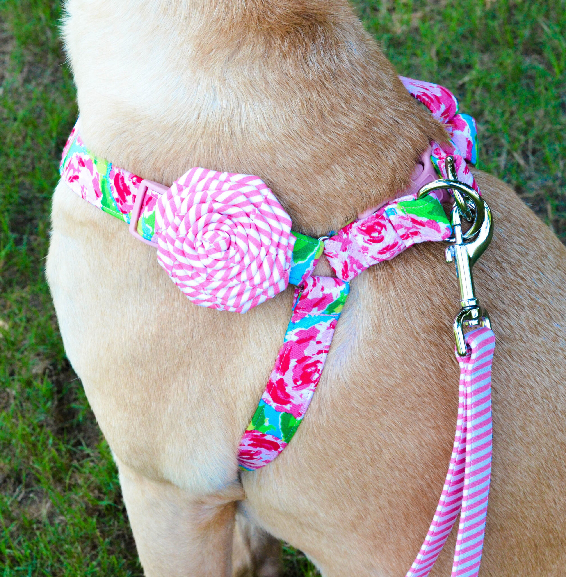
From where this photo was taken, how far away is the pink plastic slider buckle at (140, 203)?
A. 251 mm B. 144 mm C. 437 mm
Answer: C
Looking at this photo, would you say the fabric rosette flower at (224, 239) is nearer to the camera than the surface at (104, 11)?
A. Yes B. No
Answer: A
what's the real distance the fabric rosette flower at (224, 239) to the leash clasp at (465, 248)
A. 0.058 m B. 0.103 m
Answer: B
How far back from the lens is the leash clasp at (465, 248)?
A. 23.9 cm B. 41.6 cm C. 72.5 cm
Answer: B
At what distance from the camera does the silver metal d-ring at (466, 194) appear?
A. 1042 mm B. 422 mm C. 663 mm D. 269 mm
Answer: B
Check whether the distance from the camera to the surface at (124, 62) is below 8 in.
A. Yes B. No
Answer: B
